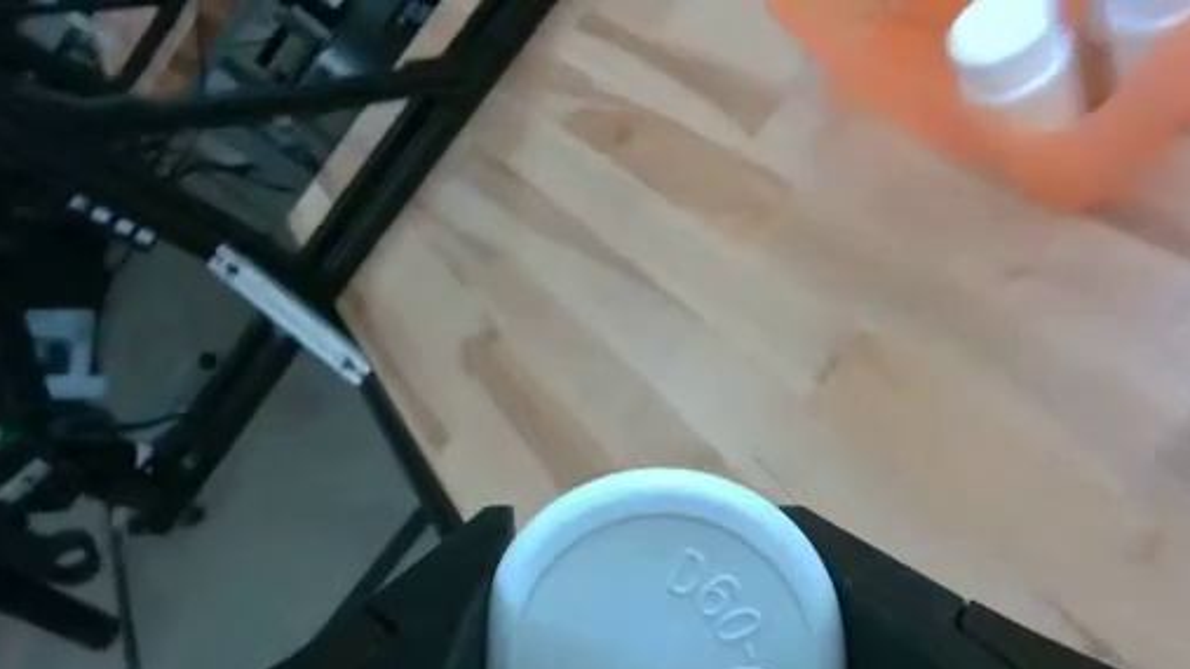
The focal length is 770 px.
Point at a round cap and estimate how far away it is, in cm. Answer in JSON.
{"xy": [667, 653], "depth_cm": 8.0}
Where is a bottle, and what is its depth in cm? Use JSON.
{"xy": [1010, 45], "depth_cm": 28.4}
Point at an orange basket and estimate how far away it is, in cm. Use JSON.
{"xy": [1073, 165], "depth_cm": 31.3}
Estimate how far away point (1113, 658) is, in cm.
26.1
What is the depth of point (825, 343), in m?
0.370
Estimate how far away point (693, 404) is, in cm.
40.4
